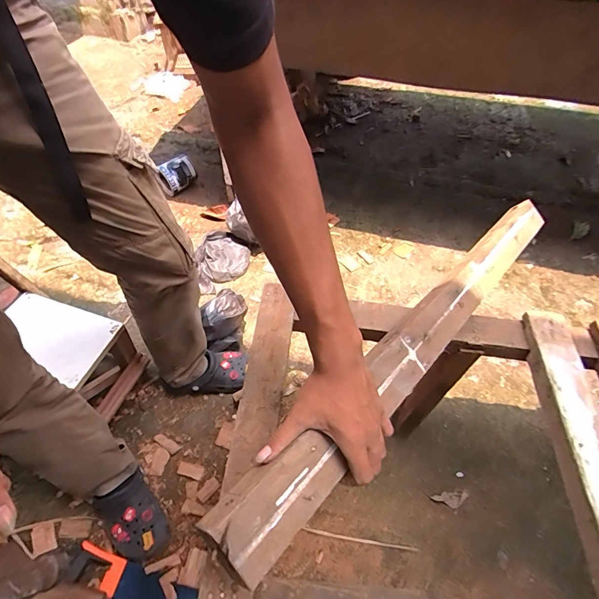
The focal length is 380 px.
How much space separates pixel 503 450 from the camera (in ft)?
3.111

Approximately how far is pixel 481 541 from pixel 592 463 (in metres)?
0.445

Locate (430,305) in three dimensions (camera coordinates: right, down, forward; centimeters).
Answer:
(18.9, 0.9, 56.6)

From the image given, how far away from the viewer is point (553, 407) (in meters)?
0.546

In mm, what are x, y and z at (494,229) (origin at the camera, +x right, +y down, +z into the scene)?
(392, -141, 798)

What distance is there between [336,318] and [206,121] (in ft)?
5.869

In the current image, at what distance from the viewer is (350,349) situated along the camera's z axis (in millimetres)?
384

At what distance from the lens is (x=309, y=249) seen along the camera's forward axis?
0.353m

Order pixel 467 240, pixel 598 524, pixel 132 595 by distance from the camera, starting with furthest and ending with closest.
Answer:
1. pixel 467 240
2. pixel 132 595
3. pixel 598 524

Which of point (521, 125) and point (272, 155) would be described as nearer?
point (272, 155)

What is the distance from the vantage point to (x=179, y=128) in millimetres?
1792

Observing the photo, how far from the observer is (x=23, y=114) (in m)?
0.406

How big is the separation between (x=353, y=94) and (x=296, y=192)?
2.020 metres

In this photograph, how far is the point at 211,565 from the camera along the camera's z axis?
392 millimetres

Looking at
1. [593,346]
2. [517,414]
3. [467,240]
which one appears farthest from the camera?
[467,240]

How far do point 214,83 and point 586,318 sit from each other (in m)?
1.349

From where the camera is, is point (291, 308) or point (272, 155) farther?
point (291, 308)

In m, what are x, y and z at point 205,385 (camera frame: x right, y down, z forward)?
(-0.232, 0.213, 0.924)

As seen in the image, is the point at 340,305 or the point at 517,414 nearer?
the point at 340,305

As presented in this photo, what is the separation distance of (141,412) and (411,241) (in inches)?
40.43

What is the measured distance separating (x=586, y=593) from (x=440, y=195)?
1279 millimetres

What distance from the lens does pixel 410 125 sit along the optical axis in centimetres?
188.2

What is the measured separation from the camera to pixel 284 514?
0.347m
